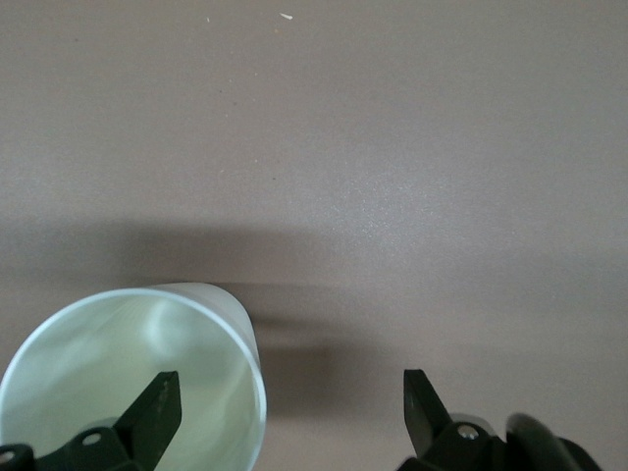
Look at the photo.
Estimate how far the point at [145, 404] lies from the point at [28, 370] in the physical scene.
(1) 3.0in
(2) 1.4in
2
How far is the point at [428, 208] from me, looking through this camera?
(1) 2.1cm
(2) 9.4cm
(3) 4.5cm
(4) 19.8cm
4
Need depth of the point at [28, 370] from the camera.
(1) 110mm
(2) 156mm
1
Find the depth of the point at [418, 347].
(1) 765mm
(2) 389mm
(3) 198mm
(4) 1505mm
3
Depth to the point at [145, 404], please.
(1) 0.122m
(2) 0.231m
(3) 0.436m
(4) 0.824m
1
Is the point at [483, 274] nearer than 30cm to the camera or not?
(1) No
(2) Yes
2
